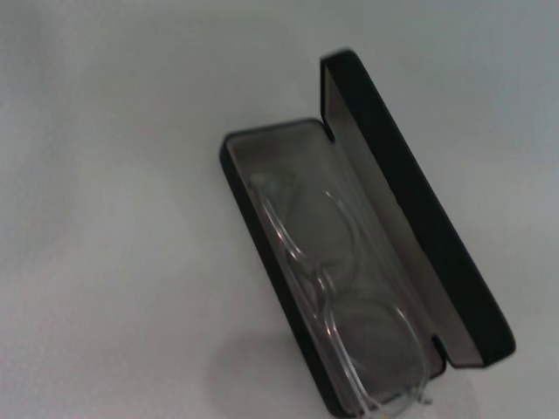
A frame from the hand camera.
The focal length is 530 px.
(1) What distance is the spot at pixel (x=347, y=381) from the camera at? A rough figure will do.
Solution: approximately 240 mm
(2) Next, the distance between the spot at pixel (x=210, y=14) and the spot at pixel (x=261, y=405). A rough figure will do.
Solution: approximately 222 mm
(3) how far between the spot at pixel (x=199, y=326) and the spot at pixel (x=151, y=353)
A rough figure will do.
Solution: approximately 23 mm
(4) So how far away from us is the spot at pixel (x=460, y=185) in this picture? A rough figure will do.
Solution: approximately 329 mm
